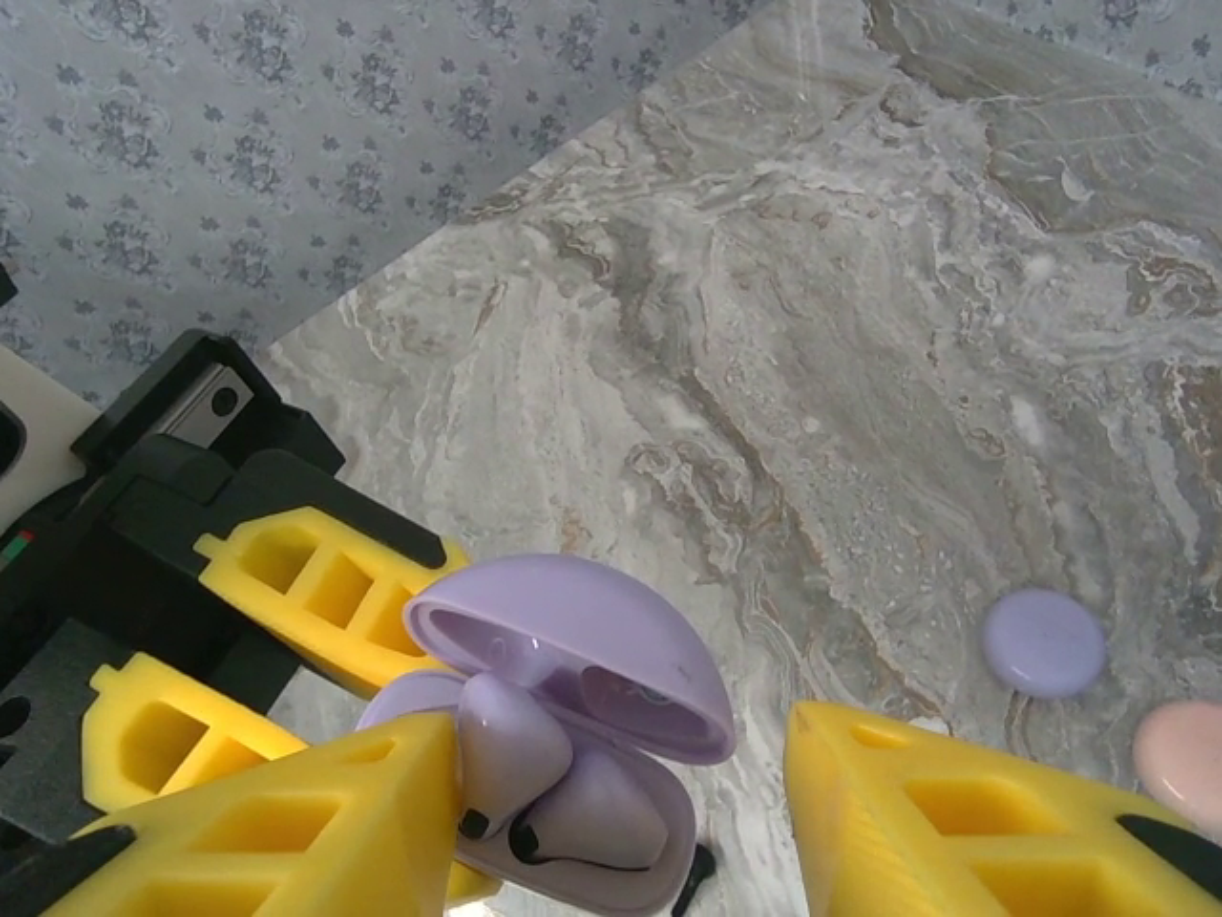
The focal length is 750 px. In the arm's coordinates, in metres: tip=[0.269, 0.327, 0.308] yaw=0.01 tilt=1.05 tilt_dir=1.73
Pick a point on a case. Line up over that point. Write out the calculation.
Case: at (562, 625)
Where the gripper would land: (641, 758)
Offset right in the image ≈ -0.005 m
Offset up in the image ≈ 0.012 m
Image right, in the arm's axes = (cos(yaw), sin(yaw)) = (cos(0.01), sin(0.01)) = (1.000, 0.010)
Image up, in the arm's axes = (-sin(yaw), cos(yaw)) = (-0.010, 1.000)
Move = offset right * image right + offset up * image up = -0.005 * (1.000, 0.010) + 0.012 * (-0.010, 1.000) = (-0.005, 0.012) m
Goal = tip + move = (0.269, 0.327) + (-0.005, 0.012) = (0.264, 0.339) m
Distance to move = sqrt((-0.005)^2 + 0.012^2) = 0.013 m
Already lined up (within 0.02 m)? 0.013 < 0.02, so yes
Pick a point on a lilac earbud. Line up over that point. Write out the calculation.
Lilac earbud: at (516, 749)
Where the gripper would land: (641, 758)
Offset right in the image ≈ -0.012 m
Offset up in the image ≈ -0.001 m
Image right, in the arm's axes = (cos(yaw), sin(yaw)) = (cos(0.01), sin(0.01)) = (1.000, 0.010)
Image up, in the arm's axes = (-sin(yaw), cos(yaw)) = (-0.010, 1.000)
Move = offset right * image right + offset up * image up = -0.012 * (1.000, 0.010) + (-0.001) * (-0.010, 1.000) = (-0.012, -0.001) m
Goal = tip + move = (0.269, 0.327) + (-0.012, -0.001) = (0.257, 0.326) m
Distance to move = sqrt((-0.012)^2 + (-0.001)^2) = 0.012 m
Already lined up (within 0.02 m)? 0.012 < 0.02, so yes
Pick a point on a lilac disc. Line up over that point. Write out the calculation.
Lilac disc: at (1045, 648)
Where the gripper would land: (641, 758)
Offset right in the image ≈ 0.126 m
Offset up in the image ≈ 0.087 m
Image right, in the arm's axes = (cos(yaw), sin(yaw)) = (cos(0.01), sin(0.01)) = (1.000, 0.010)
Image up, in the arm's axes = (-sin(yaw), cos(yaw)) = (-0.010, 1.000)
Move = offset right * image right + offset up * image up = 0.126 * (1.000, 0.010) + 0.087 * (-0.010, 1.000) = (0.125, 0.088) m
Goal = tip + move = (0.269, 0.327) + (0.125, 0.088) = (0.394, 0.415) m
Distance to move = sqrt(0.125^2 + 0.088^2) = 0.153 m
Already lined up (within 0.02 m)? 0.153 >= 0.02, so no
